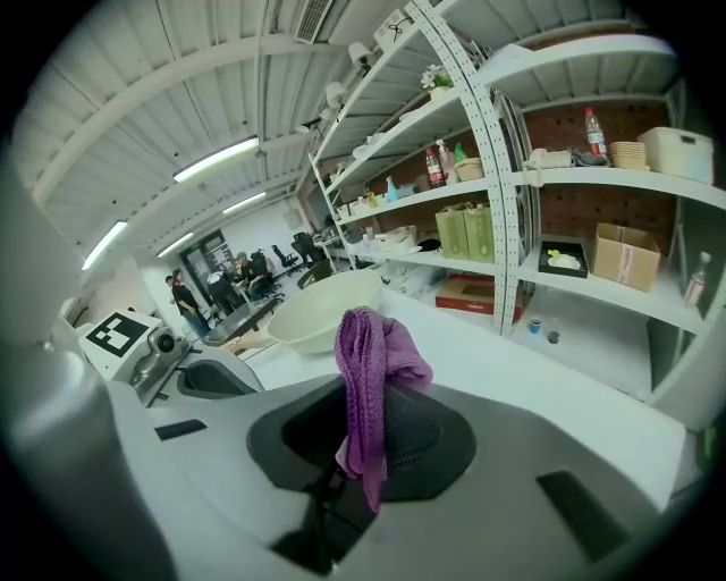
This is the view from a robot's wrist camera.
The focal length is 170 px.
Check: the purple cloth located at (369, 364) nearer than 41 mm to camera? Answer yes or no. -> no
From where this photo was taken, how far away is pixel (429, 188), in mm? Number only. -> 897
